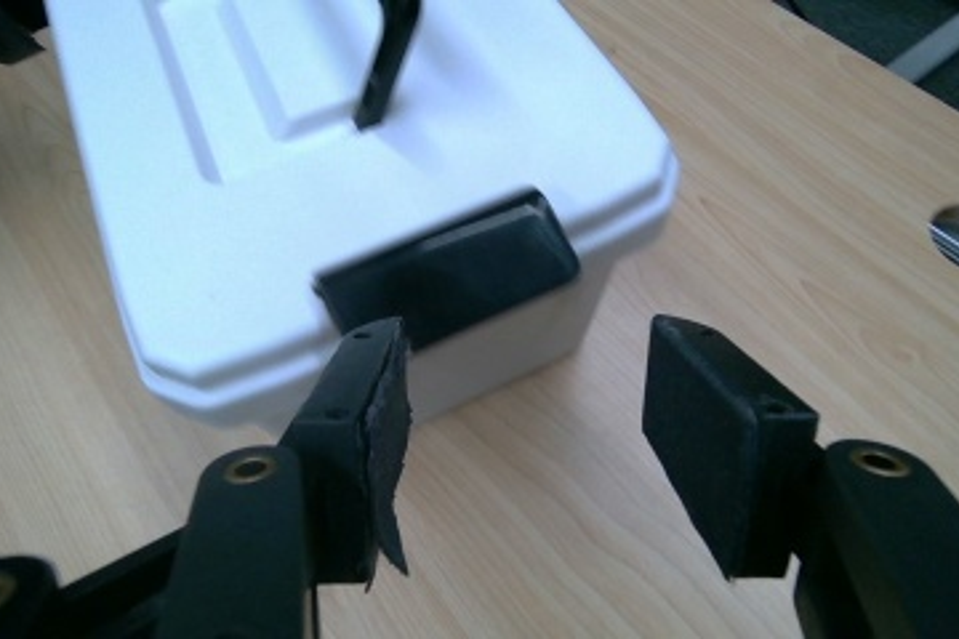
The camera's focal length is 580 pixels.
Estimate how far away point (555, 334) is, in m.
0.257
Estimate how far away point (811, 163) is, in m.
0.358
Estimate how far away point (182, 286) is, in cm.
16.7
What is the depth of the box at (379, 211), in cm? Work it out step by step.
True size ≈ 18.1 cm
Edge pixels: (97, 211), (667, 211)
Size in pixels = 667 - 97 = 570 px
Distance from the camera = focal length · true size / size in pixels = 580 · 18.1 / 570 = 18.4 cm
